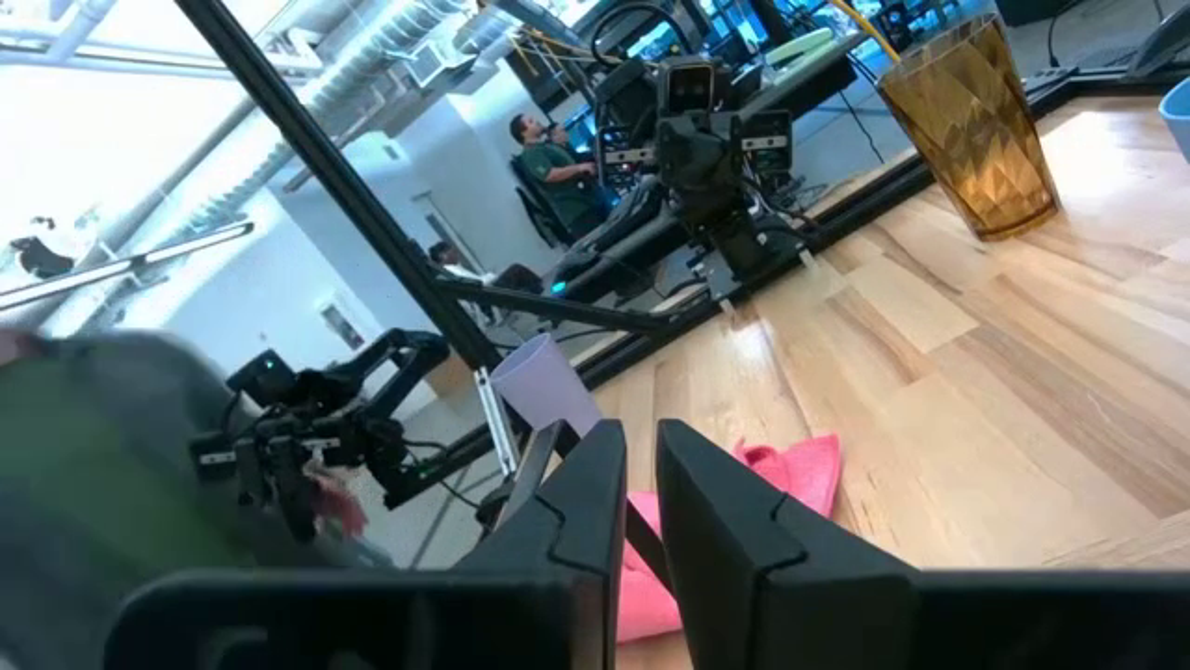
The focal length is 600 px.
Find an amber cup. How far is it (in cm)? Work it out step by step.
Pixel: (967, 121)
Endpoints: (931, 39), (1020, 232)
Size in the image = sqrt((1020 - 931)**2 + (232 - 39)**2) = 213 px
Actual size ~ 16.8 cm
Depth = focal length * actual size / size in the image = 600 * 16.8 / 213 = 47.3 cm
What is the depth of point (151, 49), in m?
3.116
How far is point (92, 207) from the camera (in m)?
3.825
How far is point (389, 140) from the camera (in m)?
4.685
